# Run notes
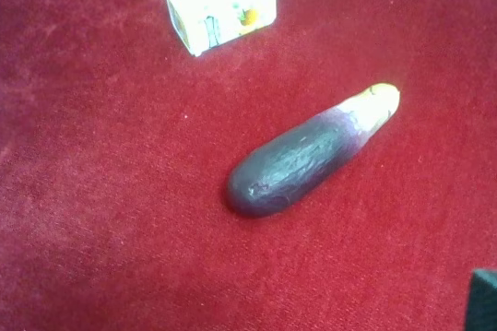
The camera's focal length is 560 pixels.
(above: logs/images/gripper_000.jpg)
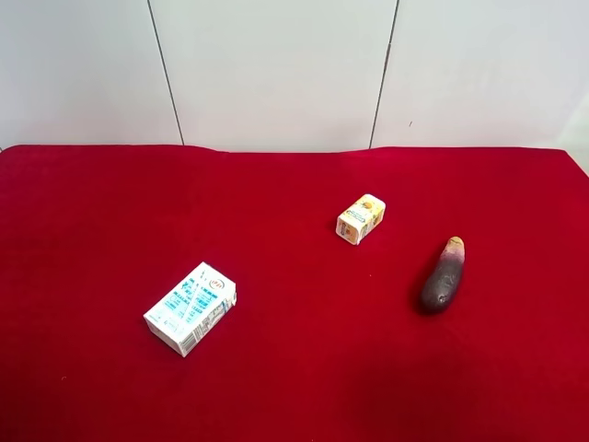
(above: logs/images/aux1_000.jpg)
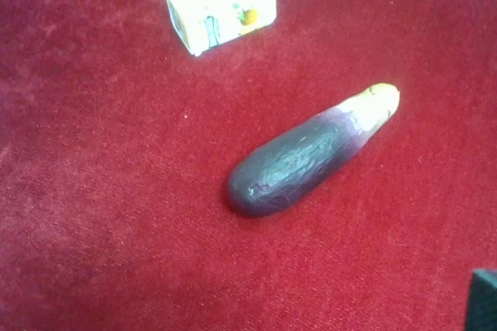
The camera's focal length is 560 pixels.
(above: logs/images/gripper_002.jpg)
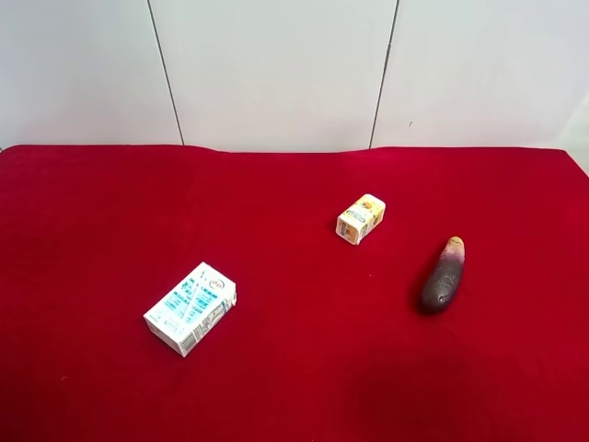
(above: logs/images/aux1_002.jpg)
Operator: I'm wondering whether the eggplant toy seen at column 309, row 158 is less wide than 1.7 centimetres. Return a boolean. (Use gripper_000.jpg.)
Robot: False
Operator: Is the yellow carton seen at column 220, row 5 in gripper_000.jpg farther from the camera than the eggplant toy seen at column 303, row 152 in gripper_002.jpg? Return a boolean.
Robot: True
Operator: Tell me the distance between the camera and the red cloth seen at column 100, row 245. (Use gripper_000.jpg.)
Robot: 38.0 centimetres
